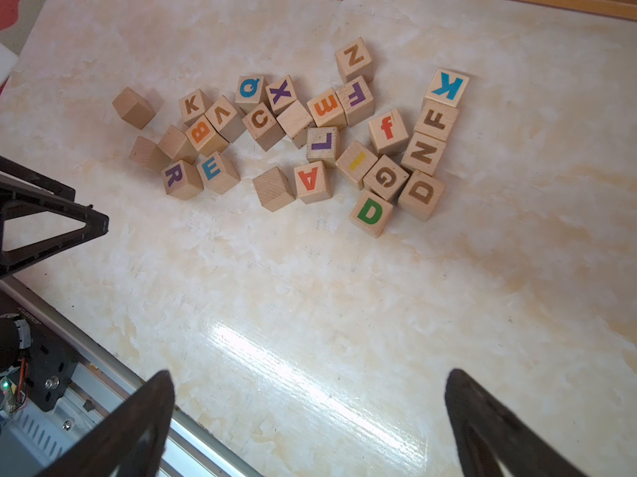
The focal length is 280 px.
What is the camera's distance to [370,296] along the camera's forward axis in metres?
0.276

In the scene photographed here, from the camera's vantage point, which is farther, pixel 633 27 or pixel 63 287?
pixel 63 287

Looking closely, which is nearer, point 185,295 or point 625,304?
point 625,304

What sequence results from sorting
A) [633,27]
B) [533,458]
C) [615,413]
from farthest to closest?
[633,27] > [615,413] > [533,458]

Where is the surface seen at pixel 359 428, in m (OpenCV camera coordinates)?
(0.036, 0.161, 0.264)

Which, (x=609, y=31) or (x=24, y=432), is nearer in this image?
(x=609, y=31)

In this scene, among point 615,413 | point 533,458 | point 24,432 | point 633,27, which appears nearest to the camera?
point 533,458

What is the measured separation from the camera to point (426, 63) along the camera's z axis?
0.963 ft

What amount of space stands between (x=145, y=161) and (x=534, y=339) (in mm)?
426

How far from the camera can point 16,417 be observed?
0.339 metres

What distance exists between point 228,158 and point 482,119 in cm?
26.9

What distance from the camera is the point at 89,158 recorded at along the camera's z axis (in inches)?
14.54

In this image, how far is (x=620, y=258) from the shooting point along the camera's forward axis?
0.795ft

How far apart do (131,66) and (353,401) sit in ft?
1.580

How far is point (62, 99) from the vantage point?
0.394m

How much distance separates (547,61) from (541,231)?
0.496 feet

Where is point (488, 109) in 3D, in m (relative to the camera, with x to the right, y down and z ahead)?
(0.162, -0.116, 0.276)

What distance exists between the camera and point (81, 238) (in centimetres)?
20.2

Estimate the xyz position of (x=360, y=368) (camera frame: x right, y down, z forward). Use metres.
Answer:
(0.039, 0.113, 0.270)

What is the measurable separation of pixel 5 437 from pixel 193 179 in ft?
1.270

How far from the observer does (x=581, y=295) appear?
0.244m

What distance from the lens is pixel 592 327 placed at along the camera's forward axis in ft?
0.789

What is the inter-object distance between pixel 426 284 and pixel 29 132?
0.584 meters
